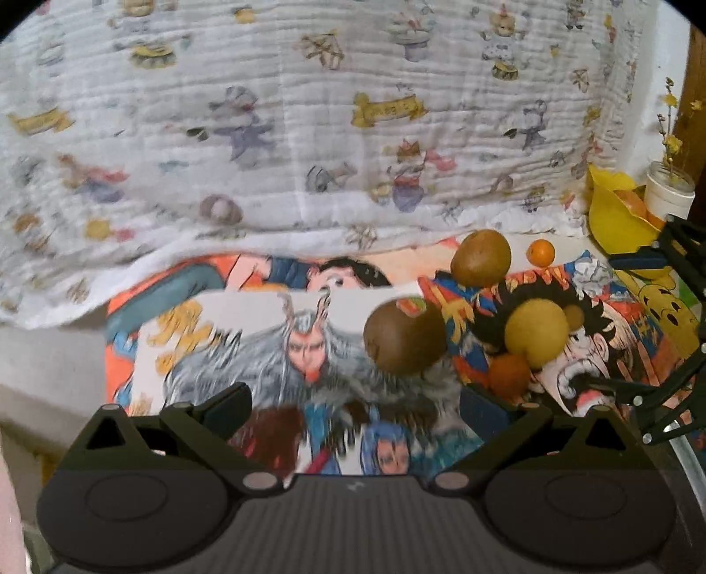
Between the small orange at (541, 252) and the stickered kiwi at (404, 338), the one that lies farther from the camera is the small orange.
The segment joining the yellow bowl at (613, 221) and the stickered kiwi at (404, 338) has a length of 37.0 centimetres.
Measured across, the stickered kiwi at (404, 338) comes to 5.9 centimetres.
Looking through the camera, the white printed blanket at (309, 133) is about 24.1 centimetres away.
